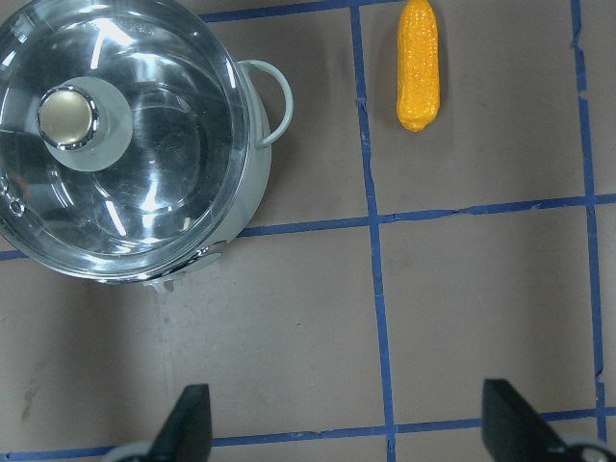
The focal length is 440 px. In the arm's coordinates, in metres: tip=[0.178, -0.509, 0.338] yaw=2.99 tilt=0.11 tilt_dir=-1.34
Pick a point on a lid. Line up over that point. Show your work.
Lid: pixel (125, 130)
Where the gripper would land: (335, 285)
Gap right in the picture ≈ -0.157 m
Gap up in the picture ≈ 0.138 m
Picture right, in the arm's axes = (cos(yaw), sin(yaw)) = (cos(2.99), sin(2.99)) = (-0.989, 0.151)
Picture up, in the arm's axes = (-sin(yaw), cos(yaw)) = (-0.151, -0.989)
Move = gap right × picture right + gap up × picture up = -0.157 × (-0.989, 0.151) + 0.138 × (-0.151, -0.989) = (0.134, -0.160) m
Goal = tip + move = (0.178, -0.509) + (0.134, -0.160) = (0.312, -0.669) m
Length of the move = √(0.134² + (-0.160)²) = 0.209 m
Already lined up (within 0.02 m)? 0.209 ≥ 0.02, so no
